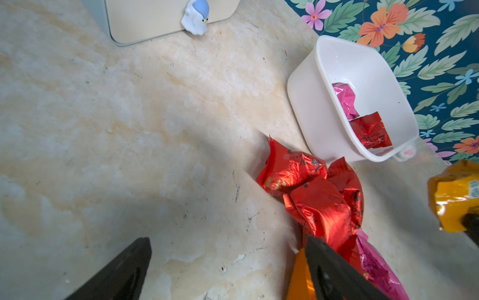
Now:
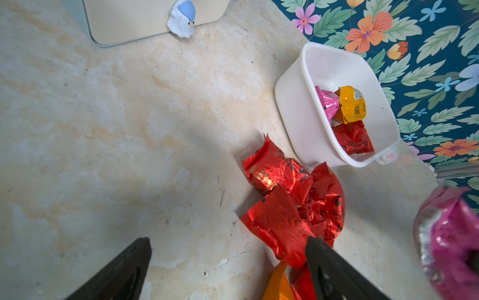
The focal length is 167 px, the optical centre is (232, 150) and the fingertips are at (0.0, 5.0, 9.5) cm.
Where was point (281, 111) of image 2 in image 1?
[293, 107]
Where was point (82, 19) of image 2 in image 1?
[103, 19]
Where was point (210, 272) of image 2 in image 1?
[227, 268]
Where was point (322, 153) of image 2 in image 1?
[339, 148]
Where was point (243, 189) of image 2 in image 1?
[257, 186]
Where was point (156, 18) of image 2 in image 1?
[171, 16]
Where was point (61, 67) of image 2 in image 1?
[83, 65]
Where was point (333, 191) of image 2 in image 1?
[352, 186]
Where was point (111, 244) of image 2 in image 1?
[132, 236]
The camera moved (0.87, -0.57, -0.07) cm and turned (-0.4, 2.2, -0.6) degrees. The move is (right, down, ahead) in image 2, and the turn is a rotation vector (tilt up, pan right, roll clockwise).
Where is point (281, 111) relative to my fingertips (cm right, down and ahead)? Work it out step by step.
Same point in image 1: (293, 107)
Lens distortion: small
With the camera's turn undone = (293, 107) rotated by (0.4, -2.2, 0.6) degrees = (286, 107)
Shift in x = 286 - 281 = 5 px, too small to triangulate
Depth by eye ≈ 24.7 cm
Right of the camera ≈ 7.2 cm
Down from the camera ≈ -5.4 cm
Offset = (right, down, depth) - fingertips = (7.2, -5.4, 24.7) - (0.0, 5.0, 9.5) = (7.2, -10.4, 15.2) cm
Between the fingers? no
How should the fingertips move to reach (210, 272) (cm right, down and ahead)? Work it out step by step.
Same point in image 1: (227, 268)
Lens distortion: small
With the camera's turn undone = (227, 268) rotated by (0.4, -2.2, 0.6) degrees = (219, 266)
Shift in x = 219 - 210 = 9 px, too small to triangulate
Depth by eye ≈ 14.7 cm
Right of the camera ≈ -2.0 cm
Down from the camera ≈ 10.1 cm
Offset = (right, down, depth) - fingertips = (-2.0, 10.1, 14.7) - (0.0, 5.0, 9.5) = (-2.0, 5.1, 5.2) cm
Between the fingers? no
